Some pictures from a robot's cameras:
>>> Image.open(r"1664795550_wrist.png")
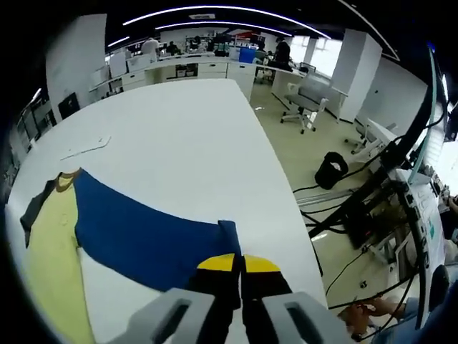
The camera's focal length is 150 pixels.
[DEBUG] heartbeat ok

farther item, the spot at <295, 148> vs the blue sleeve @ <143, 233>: the spot at <295, 148>
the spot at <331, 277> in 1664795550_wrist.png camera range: 85.3 centimetres
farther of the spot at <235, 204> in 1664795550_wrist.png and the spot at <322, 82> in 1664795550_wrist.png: the spot at <322, 82> in 1664795550_wrist.png
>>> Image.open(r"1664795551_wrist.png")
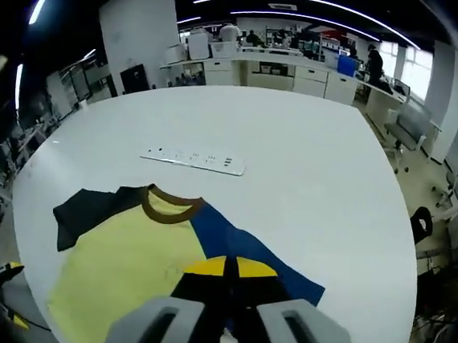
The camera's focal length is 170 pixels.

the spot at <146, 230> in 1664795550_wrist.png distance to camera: 19.1 centimetres
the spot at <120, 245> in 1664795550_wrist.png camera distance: 16.4 centimetres
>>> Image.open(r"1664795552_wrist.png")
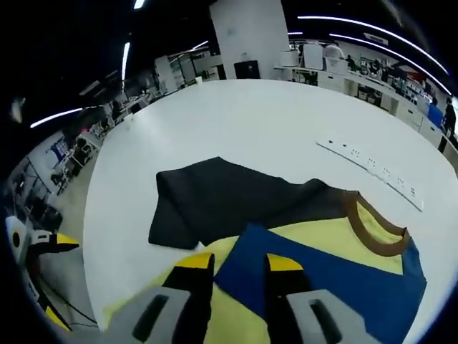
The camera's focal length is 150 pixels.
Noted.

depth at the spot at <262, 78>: 200.4 centimetres
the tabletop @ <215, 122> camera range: 43.7 centimetres
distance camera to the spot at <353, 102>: 45.5 centimetres
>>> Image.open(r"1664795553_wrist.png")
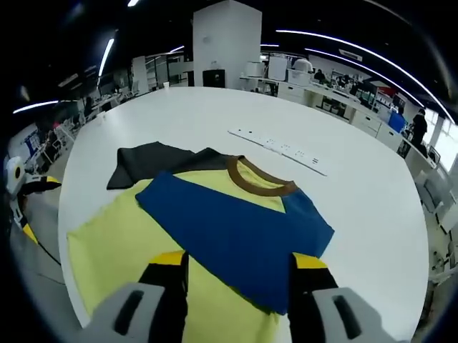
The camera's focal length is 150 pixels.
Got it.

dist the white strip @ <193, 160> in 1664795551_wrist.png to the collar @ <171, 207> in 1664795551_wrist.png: 13.7 centimetres
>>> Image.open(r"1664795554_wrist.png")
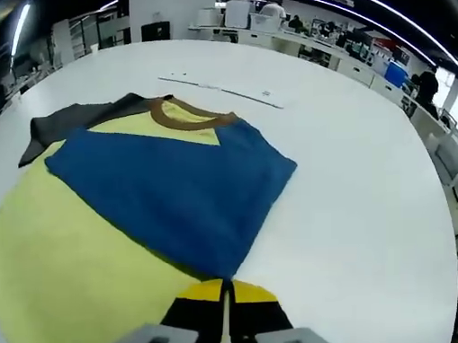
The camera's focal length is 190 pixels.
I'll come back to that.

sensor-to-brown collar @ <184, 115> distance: 26.3 centimetres
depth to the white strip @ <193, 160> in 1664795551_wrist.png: 39.8 centimetres
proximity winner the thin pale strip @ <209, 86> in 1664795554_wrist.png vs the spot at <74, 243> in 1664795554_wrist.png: the spot at <74, 243> in 1664795554_wrist.png
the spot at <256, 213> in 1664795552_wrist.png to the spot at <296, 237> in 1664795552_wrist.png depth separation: 3.4 centimetres
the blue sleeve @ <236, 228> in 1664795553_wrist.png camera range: 20.5 centimetres
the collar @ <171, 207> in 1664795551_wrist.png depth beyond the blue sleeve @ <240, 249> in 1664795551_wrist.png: 6.4 centimetres
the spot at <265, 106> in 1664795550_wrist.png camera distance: 240.6 centimetres
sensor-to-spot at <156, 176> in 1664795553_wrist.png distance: 27.8 centimetres
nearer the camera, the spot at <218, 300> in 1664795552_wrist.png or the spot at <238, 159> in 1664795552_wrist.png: the spot at <218, 300> in 1664795552_wrist.png
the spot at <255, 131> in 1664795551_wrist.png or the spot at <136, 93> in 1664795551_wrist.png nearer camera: the spot at <255, 131> in 1664795551_wrist.png
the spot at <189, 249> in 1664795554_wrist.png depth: 13.2 centimetres
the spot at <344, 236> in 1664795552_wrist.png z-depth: 14.6 centimetres
